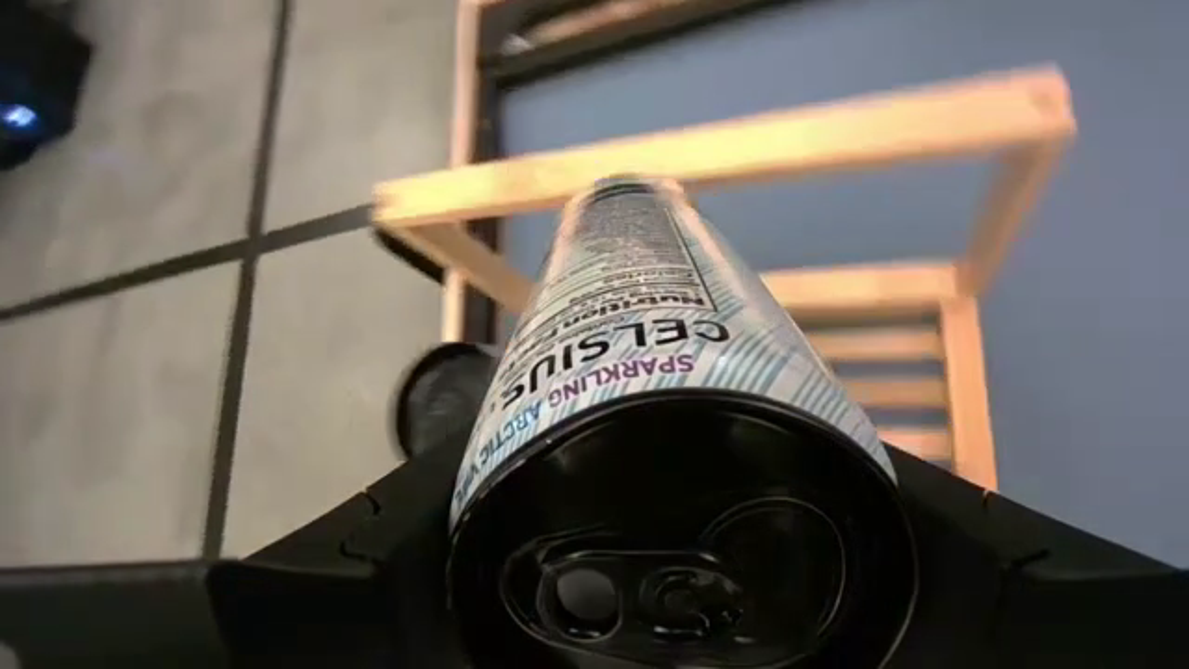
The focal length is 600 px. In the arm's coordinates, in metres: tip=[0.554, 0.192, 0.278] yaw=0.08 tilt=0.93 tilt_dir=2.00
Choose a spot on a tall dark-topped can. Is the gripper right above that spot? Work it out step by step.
Tall dark-topped can: at (682, 537)
Going straight down, the gripper lands at: (654, 446)
Gap right in the picture ≈ 0.013 m
Gap up in the picture ≈ -0.022 m
Picture right, in the arm's axes = (cos(yaw), sin(yaw)) = (cos(0.08), sin(0.08)) = (0.997, 0.080)
Picture up, in the arm's axes = (-sin(yaw), cos(yaw)) = (-0.080, 0.997)
Move = gap right × picture right + gap up × picture up = 0.013 × (0.997, 0.080) + (-0.022) × (-0.080, 0.997) = (0.015, -0.021) m
New position = tip + move = (0.554, 0.192) + (0.015, -0.021) = (0.569, 0.171) m
Distance to move = √(0.015² + (-0.021)²) = 0.026 m
Lined up (within 0.02 m)? 0.026 ≥ 0.02, so no
